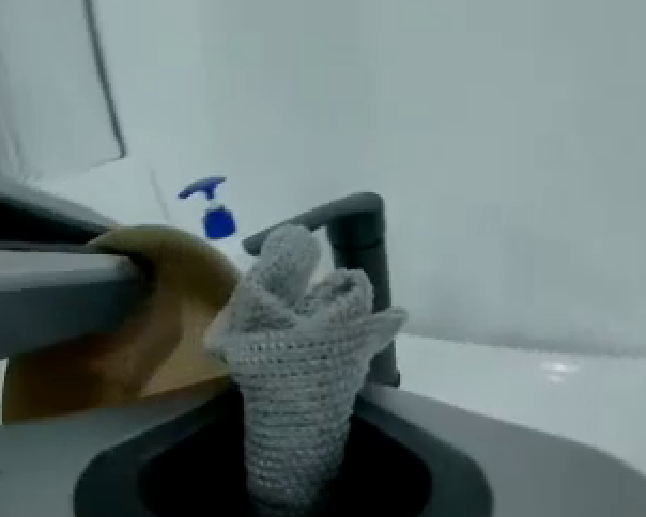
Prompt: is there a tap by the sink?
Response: Yes, there is

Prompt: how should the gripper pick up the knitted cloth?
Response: Pinch a bunched fold near the top and lift slowly so it doesn't snag on the tap.

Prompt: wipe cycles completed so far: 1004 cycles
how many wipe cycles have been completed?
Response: 1004 wipe cycles have been completed so far.

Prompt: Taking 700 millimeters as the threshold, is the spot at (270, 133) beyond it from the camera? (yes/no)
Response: no

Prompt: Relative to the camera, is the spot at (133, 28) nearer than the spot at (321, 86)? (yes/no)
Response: no

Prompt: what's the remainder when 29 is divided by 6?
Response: It's 5

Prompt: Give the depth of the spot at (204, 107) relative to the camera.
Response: 369 millimeters

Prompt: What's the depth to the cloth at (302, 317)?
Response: 80 millimeters

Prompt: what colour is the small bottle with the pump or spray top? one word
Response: Blue

